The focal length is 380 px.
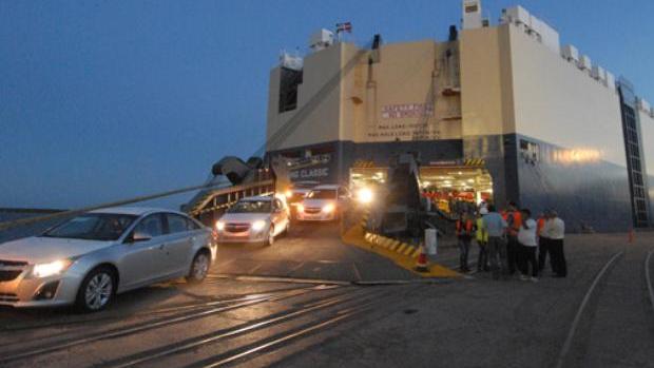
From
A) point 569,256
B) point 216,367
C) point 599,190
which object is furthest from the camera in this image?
point 599,190

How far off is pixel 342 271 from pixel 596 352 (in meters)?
5.25

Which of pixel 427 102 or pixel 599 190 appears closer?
pixel 427 102

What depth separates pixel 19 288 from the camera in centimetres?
459

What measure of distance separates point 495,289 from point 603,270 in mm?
4431

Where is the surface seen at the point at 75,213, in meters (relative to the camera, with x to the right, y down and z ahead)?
(-5.48, 0.64, 8.38)

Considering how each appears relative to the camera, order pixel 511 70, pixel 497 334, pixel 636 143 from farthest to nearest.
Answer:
pixel 636 143 > pixel 511 70 > pixel 497 334

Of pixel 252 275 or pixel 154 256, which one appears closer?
pixel 154 256

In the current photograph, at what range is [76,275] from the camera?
15.9ft

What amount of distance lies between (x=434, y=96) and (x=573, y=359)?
27.2m

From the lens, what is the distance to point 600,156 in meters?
36.5

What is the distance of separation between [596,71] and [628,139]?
996 cm

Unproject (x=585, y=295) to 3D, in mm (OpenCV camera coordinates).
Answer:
(4360, 1882, 6480)

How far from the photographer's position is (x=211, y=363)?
341 centimetres

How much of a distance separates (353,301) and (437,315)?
1342 millimetres

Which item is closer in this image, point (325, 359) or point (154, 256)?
point (325, 359)

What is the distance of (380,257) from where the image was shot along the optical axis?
404 inches

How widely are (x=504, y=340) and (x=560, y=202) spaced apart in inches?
1134

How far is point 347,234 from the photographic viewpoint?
14461 millimetres

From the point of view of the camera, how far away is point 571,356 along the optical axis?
12.0 feet

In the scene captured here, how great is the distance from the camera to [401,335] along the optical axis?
168 inches

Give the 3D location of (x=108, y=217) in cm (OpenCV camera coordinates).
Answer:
(-353, 54, 621)

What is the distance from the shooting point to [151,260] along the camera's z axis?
20.0ft
